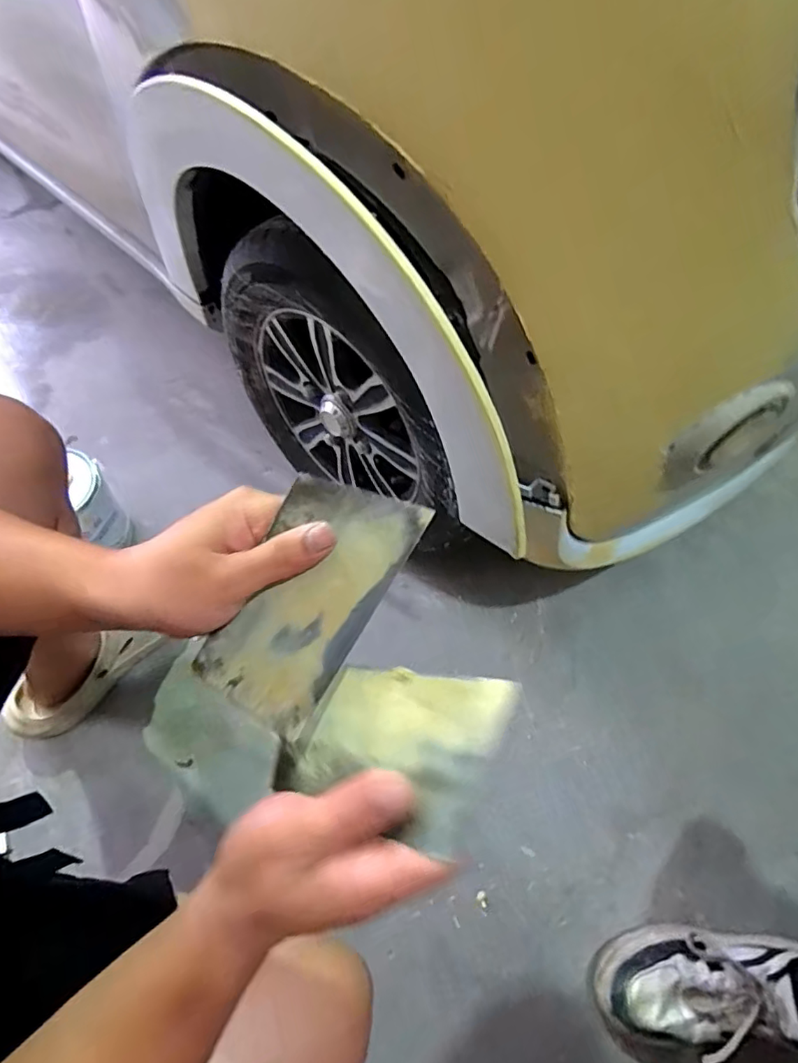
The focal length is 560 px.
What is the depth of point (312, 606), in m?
0.306
